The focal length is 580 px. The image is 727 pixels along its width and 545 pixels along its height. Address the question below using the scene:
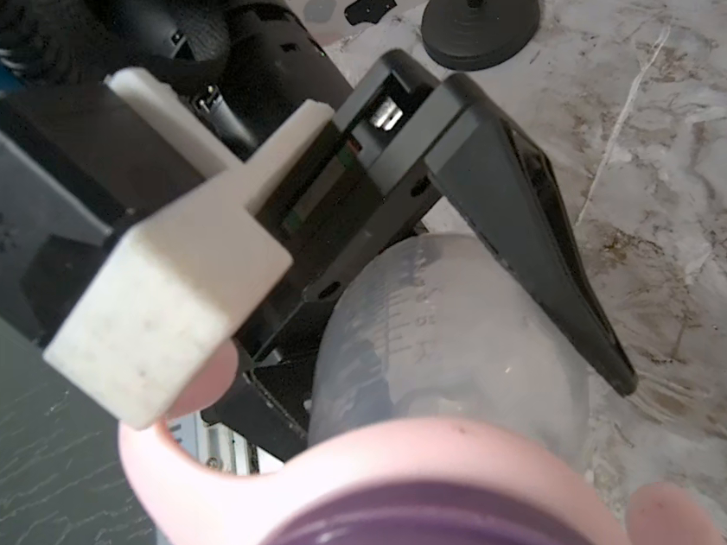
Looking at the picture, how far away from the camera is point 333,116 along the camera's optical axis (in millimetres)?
155

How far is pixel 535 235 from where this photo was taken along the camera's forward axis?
140 mm

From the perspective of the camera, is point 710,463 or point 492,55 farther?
point 492,55

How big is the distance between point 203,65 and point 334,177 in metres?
0.05

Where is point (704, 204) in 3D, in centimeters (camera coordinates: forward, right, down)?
(41.1, 25.6, -4.7)

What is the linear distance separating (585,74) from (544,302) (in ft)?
1.41

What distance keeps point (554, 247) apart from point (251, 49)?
4.10 inches

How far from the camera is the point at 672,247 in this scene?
40.5 centimetres

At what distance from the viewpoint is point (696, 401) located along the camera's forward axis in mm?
352

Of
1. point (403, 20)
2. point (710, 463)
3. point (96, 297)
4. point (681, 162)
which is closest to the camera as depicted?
point (96, 297)

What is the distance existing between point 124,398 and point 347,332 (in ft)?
0.21

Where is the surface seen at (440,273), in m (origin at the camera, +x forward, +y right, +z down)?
(0.145, 0.020, 0.001)

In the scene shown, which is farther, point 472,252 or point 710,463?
point 710,463

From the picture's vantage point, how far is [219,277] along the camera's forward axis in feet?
0.31

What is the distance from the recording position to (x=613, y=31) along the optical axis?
518 mm

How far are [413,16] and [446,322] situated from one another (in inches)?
21.68

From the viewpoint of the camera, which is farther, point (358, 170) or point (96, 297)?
point (358, 170)

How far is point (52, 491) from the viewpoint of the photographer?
1.630 ft

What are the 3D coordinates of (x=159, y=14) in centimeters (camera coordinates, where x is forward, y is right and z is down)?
(17.7, -5.5, -6.6)

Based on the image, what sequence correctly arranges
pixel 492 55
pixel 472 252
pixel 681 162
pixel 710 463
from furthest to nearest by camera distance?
pixel 492 55 > pixel 681 162 > pixel 710 463 > pixel 472 252

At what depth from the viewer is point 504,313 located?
137mm

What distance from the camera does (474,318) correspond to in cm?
13.5
